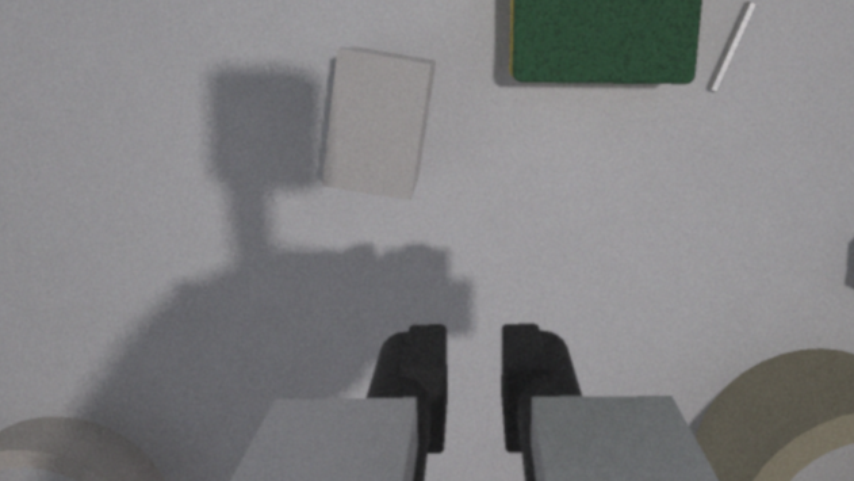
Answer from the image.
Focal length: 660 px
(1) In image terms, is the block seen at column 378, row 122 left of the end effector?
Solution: yes
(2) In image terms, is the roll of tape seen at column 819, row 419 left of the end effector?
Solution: no
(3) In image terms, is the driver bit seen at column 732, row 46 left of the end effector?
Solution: no
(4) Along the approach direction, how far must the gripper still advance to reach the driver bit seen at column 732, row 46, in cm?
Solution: About 12cm.
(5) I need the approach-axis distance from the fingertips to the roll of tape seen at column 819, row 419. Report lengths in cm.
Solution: Around 8cm to go.
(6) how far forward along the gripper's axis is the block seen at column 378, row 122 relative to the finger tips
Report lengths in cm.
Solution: Roughly 9cm.
